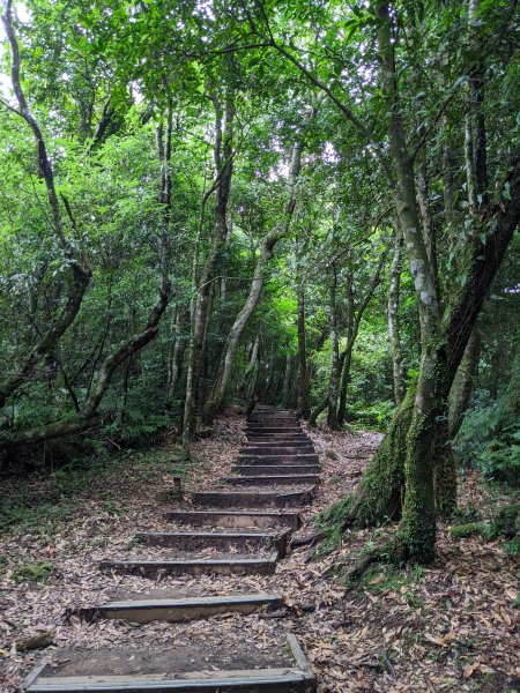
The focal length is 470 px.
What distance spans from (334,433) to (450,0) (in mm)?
11852

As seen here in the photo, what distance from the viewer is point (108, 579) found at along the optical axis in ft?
17.9

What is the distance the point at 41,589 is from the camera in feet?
16.6

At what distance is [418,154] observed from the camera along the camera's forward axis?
5762mm

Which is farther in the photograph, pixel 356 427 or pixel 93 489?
pixel 356 427

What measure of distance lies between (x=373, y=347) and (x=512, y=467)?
1052cm

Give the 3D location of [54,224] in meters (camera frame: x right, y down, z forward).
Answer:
(-3.33, -1.98, 7.55)

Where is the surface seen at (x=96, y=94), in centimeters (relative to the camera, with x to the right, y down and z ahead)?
(-404, -623, 1148)

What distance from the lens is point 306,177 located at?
8273 mm

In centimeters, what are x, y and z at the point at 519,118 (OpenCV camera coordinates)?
(205, -180, 367)

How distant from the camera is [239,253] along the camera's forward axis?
15.5 metres

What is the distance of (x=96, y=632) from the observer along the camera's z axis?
14.5 ft

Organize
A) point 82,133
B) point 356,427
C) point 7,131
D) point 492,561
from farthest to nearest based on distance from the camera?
1. point 356,427
2. point 82,133
3. point 7,131
4. point 492,561

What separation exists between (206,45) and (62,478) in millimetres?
7351

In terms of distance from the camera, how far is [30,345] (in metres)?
9.38

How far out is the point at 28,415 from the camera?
8.39 m

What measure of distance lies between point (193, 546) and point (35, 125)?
6.57 metres

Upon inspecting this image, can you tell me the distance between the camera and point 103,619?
462cm

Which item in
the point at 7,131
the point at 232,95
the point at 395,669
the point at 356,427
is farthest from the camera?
the point at 356,427

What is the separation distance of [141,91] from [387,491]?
17.8ft

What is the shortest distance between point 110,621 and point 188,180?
11.6 m

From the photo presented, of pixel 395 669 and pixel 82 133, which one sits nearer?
pixel 395 669

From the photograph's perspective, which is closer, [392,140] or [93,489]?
[392,140]
